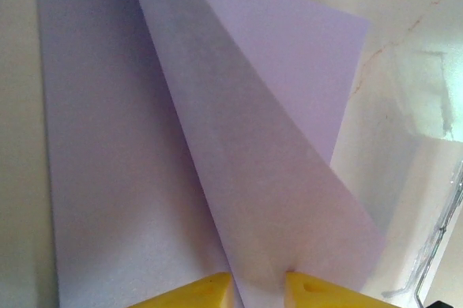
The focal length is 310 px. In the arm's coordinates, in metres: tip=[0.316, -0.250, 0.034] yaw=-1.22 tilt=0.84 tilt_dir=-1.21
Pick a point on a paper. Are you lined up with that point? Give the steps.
Paper: at (285, 215)
Going straight down, the gripper lands at: (258, 288)
Error right in the picture ≈ 0.007 m
Error up in the picture ≈ 0.024 m
Picture right, in the arm's axes = (cos(yaw), sin(yaw)) = (cos(-1.22), sin(-1.22)) = (0.344, -0.939)
Picture up, in the arm's axes = (-sin(yaw), cos(yaw)) = (0.939, 0.344)
Move = error right · picture right + error up · picture up = 0.007 · (0.344, -0.939) + 0.024 · (0.939, 0.344) = (0.025, 0.002) m
Target = tip + move = (0.316, -0.250) + (0.025, 0.002) = (0.341, -0.248) m
Length of the move = √(0.025² + 0.002²) = 0.025 m
Lined up (within 0.02 m)? 0.025 ≥ 0.02, so no
